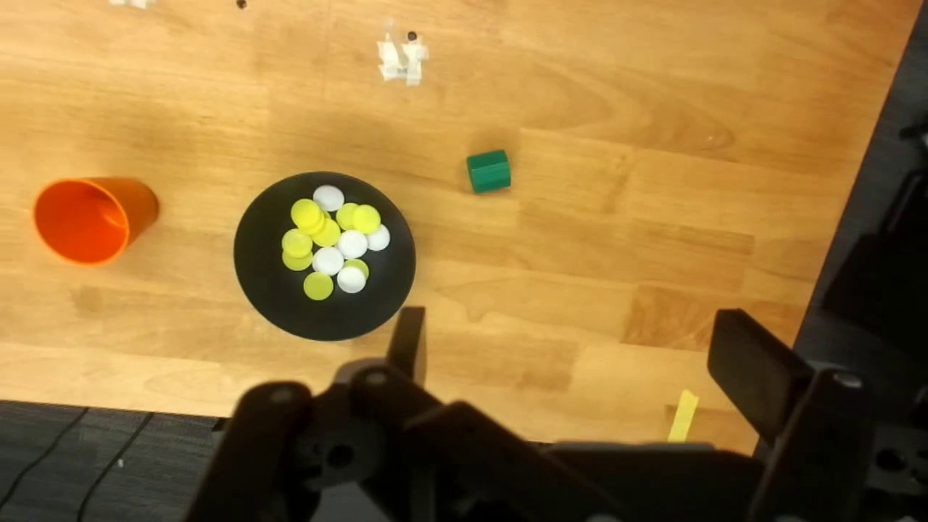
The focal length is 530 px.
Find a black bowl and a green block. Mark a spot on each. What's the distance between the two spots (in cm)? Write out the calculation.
Black bowl: pixel (264, 286), depth: about 53.2 cm
Green block: pixel (489, 172), depth: about 52.4 cm
Difference in the image plane: about 25.1 cm
Depth difference = 53.2 - 52.4 = 0.8 cm
Straight-line distance = sqrt(difference in the image plane^2 + depth difference^2) = sqrt(25.1^2 + 0.8^2) = 25.1 cm
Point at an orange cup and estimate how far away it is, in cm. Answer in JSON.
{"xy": [94, 220], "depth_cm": 51.6}
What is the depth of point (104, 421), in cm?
139.1
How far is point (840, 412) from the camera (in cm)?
9.8
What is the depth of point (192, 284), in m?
0.572
